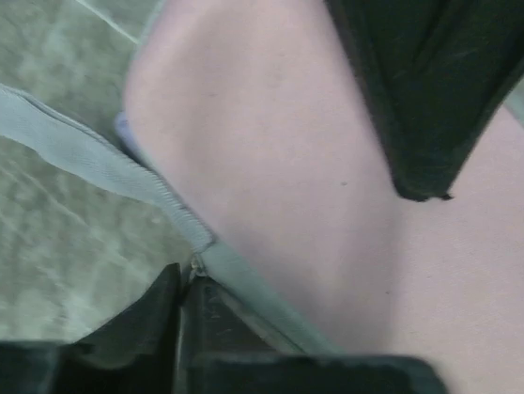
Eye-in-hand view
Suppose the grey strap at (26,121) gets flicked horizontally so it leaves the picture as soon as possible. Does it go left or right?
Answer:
Left.
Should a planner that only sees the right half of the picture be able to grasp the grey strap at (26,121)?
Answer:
No.
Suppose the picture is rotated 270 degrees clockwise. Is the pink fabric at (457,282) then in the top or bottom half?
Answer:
Top.
